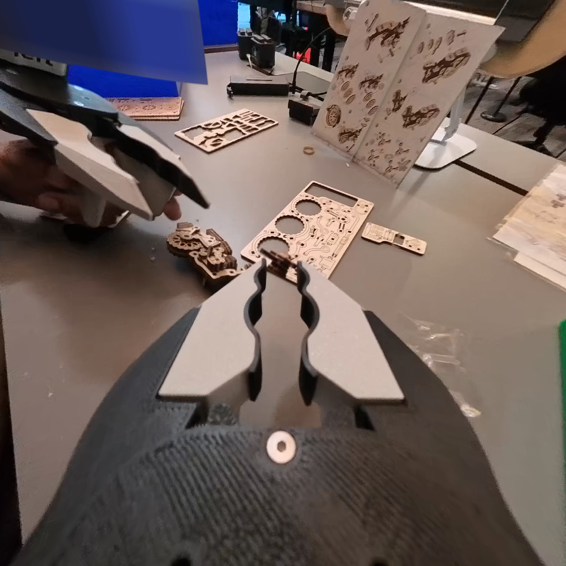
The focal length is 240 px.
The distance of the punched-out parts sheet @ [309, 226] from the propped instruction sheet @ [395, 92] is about 0.222 metres.
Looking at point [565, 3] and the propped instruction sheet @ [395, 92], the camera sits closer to point [565, 3].
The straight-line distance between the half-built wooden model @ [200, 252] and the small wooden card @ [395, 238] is 0.211 metres.
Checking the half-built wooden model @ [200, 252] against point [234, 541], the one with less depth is point [234, 541].
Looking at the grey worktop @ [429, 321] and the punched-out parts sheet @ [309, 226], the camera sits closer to the grey worktop.
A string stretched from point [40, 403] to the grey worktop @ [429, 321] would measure 0.298 metres.
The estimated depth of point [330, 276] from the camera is 0.235 metres.
